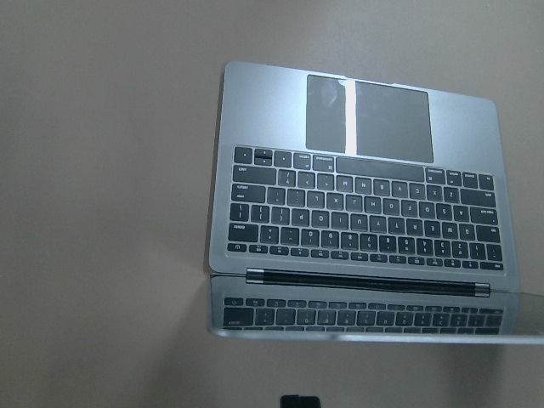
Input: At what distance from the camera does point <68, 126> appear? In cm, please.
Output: about 36.4 cm
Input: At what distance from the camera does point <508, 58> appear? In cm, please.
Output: about 48.2 cm
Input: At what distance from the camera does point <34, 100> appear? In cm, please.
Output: about 36.5 cm
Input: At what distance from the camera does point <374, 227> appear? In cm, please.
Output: about 38.0 cm
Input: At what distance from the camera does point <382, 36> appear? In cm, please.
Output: about 45.6 cm
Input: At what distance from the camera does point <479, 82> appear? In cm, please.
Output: about 46.3 cm
